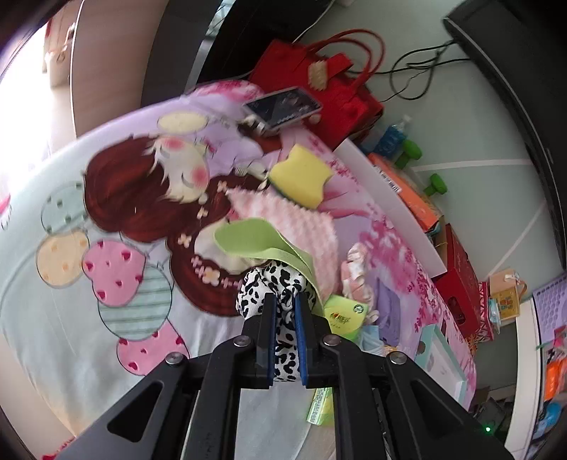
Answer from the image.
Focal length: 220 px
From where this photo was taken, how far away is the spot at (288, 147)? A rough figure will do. It's 35 cm away.
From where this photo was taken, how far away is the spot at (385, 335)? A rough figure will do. It's 26 cm away.
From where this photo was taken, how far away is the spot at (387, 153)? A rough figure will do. It's 59 cm away.
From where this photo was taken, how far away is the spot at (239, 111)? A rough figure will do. It's 31 cm away.
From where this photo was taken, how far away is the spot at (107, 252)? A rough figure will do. It's 15 cm away.
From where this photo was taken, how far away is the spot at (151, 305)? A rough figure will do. It's 16 cm away.
